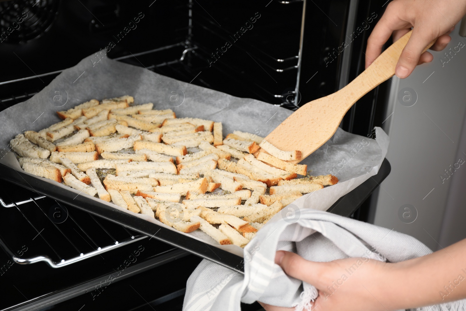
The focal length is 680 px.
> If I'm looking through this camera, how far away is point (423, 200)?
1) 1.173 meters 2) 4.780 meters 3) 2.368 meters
1) 1.173 meters
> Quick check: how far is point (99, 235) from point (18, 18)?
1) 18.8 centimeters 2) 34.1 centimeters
2) 34.1 centimeters
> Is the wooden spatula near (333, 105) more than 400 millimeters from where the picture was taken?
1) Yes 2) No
1) Yes
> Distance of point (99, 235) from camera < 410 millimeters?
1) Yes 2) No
2) No
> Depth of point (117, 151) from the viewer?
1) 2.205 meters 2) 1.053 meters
2) 1.053 meters
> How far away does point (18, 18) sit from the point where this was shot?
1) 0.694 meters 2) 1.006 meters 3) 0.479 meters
2) 1.006 meters
